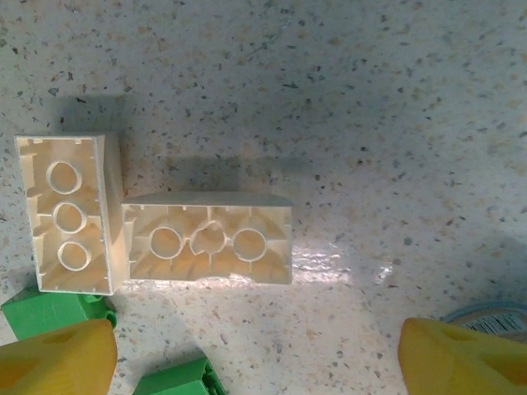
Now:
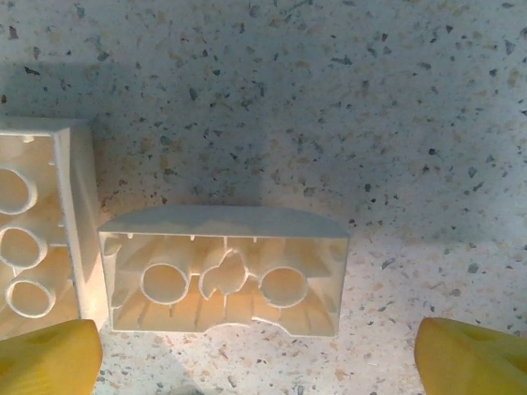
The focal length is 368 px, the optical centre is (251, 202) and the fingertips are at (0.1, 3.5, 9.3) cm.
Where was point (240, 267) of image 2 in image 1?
[221, 234]
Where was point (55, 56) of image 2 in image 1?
[96, 90]
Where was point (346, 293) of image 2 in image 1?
[308, 261]
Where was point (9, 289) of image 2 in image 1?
[60, 249]
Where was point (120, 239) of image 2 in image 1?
[136, 212]
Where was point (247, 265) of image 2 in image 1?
[225, 232]
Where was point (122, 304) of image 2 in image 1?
[137, 261]
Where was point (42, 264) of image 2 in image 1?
[83, 230]
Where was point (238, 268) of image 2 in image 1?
[219, 235]
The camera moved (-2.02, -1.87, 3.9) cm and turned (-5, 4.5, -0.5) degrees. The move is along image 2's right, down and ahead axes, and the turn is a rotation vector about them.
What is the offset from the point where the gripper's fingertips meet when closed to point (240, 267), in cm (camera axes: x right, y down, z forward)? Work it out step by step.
In image 1: (221, 234)
Lens distortion: small
Corrected for the turn = (221, 234) rotated by (5, -4.5, 0.5) degrees = (192, 202)
Shift in y = 202 - 267 = -65 px
Pixels from centre = 202 - 202 = 0 px
Depth = (focal length * move down - pixels from centre * move ahead) / shift = (368 * (-1.87) - 0 * 3.9) / (-65) = (-688.16 - 0) / (-65) = -688.16 / (-65) = 10.6 cm
Right of the camera = (x - centre x) * depth / focal length = (240 - 251) * 10.6 / 368 = -0.3 cm
Down from the camera = (y - centre y) * depth / focal length = (267 - 202) * 10.6 / 368 = 1.9 cm
Offset = (right, down, depth) - fingertips = (-0.3, 1.9, 10.6) - (0.1, 3.5, 9.3) = (-0.4, -1.6, 1.3) cm
Between the fingers? no
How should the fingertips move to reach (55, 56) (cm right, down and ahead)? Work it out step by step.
In image 1: (96, 90)
Lens distortion: small
Corrected for the turn = (96, 90) rotated by (5, -4.5, 0.5) degrees = (56, 47)
Shift in y = 47 - 56 = -9 px, too small to triangulate
Depth: about 10.0 cm
Right of the camera = (x - centre x) * depth / focal length = (55 - 251) * 10.0 / 368 = -5.3 cm
Down from the camera = (y - centre y) * depth / focal length = (56 - 202) * 10.0 / 368 = -4.0 cm
Offset = (right, down, depth) - fingertips = (-5.3, -4.0, 10.0) - (0.1, 3.5, 9.3) = (-5.4, -7.5, 0.7) cm
Between the fingers? no
